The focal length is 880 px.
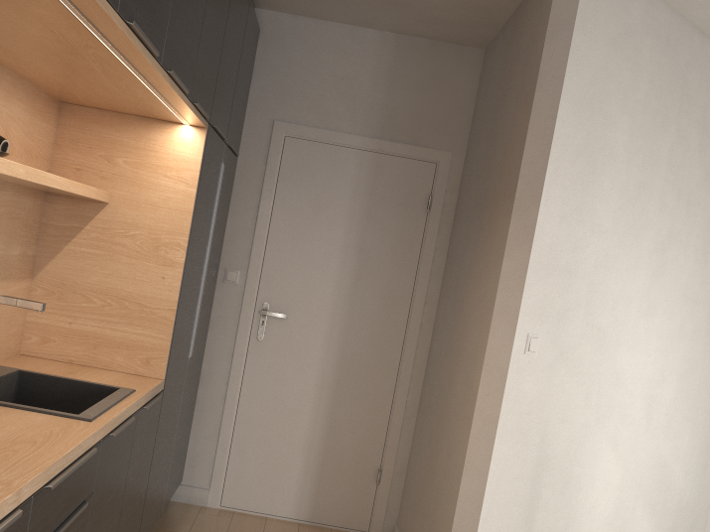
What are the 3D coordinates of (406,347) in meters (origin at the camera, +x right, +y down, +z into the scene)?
(0.28, 0.45, 4.78)

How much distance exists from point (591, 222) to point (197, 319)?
1839mm

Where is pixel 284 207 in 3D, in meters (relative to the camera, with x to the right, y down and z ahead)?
(-0.38, -0.31, 4.75)

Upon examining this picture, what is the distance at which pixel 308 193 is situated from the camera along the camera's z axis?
15.6 feet

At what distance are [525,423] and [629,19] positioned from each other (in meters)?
1.59

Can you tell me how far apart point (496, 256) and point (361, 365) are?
1.56m

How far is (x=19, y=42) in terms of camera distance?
7.85 ft

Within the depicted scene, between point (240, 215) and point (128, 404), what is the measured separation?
199cm

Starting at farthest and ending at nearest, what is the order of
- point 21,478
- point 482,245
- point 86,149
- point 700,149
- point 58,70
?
point 700,149 > point 482,245 > point 86,149 > point 58,70 > point 21,478

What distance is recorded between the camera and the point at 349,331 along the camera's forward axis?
4772 millimetres

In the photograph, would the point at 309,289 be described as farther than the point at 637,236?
Yes

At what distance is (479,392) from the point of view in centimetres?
327

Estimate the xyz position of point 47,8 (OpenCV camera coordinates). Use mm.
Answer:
(-678, -566, 1942)

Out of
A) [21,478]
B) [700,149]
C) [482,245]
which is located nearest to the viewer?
[21,478]

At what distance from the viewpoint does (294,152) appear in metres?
4.76

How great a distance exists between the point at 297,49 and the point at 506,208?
6.18ft

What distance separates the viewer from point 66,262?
3.50 meters

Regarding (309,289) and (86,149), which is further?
(309,289)

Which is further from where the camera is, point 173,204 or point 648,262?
point 648,262

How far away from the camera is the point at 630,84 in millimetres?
3545

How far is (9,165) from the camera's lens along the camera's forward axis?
93.1 inches

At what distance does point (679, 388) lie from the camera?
170 inches

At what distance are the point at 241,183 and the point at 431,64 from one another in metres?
1.20
